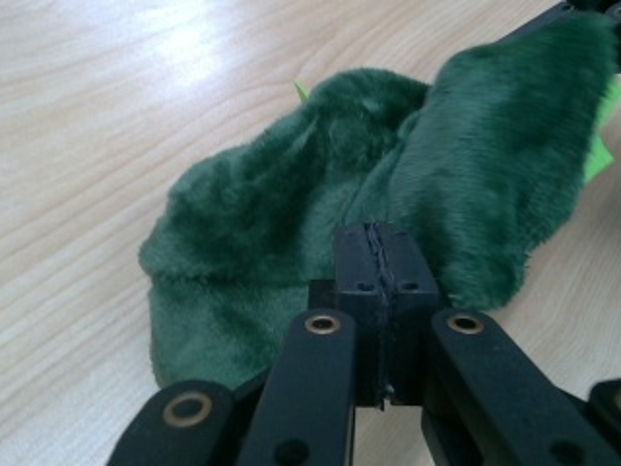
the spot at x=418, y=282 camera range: 3.1 inches
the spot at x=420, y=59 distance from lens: 11.3 inches
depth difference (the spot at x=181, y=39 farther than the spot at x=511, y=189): 5.9 inches
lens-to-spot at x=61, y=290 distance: 7.1 inches
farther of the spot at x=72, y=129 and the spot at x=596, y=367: The spot at x=72, y=129
